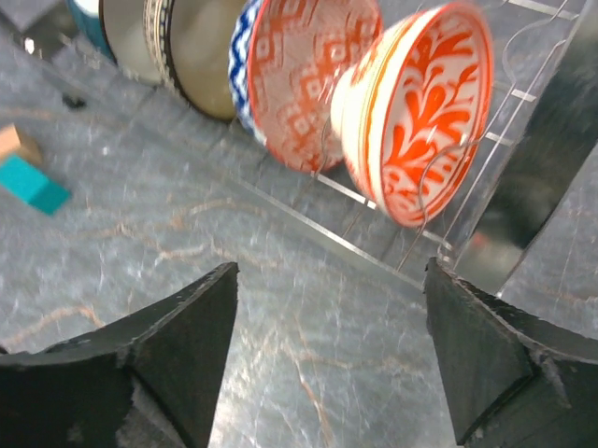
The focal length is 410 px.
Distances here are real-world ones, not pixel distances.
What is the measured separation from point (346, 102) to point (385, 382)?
165 millimetres

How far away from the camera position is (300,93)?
0.22 m

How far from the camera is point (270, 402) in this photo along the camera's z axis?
250mm

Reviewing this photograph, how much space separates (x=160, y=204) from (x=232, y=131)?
85mm

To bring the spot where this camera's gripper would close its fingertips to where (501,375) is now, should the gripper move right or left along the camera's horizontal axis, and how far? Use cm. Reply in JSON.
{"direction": "right", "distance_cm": 2.7}

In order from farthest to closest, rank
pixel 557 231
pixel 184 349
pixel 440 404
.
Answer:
pixel 557 231 > pixel 440 404 > pixel 184 349

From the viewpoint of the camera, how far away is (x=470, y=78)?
0.23 meters

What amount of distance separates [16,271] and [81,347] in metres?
0.31

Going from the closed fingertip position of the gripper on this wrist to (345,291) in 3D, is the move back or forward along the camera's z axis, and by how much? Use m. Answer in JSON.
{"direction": "forward", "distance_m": 0.121}

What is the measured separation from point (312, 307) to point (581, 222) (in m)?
0.19

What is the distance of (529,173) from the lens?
109 millimetres

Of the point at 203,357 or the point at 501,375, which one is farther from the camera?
the point at 203,357

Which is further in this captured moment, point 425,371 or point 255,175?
point 255,175

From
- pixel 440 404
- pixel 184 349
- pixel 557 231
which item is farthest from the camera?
pixel 557 231

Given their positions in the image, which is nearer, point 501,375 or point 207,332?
point 501,375

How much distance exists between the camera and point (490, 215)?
0.12 meters

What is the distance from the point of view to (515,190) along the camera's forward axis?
115 mm

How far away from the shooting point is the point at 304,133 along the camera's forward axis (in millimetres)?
231

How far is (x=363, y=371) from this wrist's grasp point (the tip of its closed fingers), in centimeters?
12.6

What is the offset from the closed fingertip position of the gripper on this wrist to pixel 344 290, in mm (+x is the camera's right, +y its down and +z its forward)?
(19, 28, 122)

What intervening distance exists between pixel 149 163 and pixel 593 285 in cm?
34.2

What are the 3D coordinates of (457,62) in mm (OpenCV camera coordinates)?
(92, -94, 226)

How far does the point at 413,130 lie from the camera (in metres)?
0.25

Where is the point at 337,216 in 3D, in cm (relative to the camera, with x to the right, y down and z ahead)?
(2.9, -0.6, 29.5)

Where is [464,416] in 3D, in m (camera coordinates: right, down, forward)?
(0.041, 0.047, 0.095)

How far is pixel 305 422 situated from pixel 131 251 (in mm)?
178

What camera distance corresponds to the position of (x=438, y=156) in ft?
0.81
